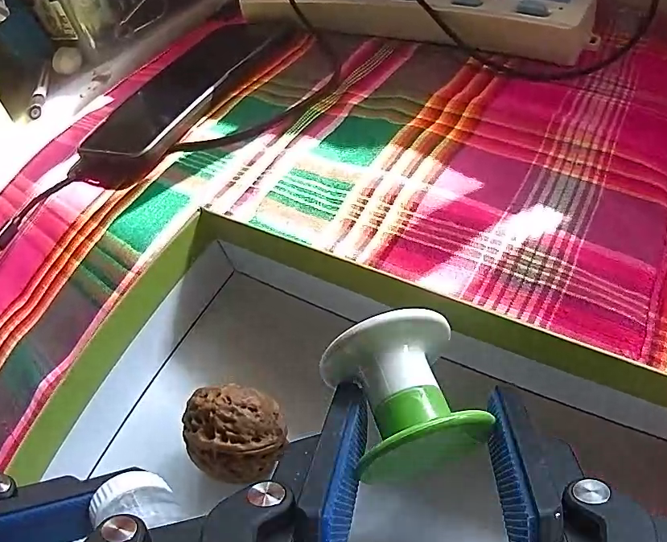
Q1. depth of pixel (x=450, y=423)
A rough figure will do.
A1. In camera coordinates, pixel (x=450, y=423) has a depth of 95 mm.

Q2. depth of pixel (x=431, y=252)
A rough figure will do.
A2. In camera coordinates, pixel (x=431, y=252) has a depth of 176 mm.

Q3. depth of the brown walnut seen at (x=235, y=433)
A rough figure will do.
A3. In camera coordinates, the brown walnut seen at (x=235, y=433) has a depth of 126 mm.

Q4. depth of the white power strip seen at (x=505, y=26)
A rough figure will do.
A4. In camera coordinates, the white power strip seen at (x=505, y=26) has a depth of 242 mm.

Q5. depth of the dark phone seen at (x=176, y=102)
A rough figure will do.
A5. In camera coordinates, the dark phone seen at (x=176, y=102) has a depth of 275 mm.

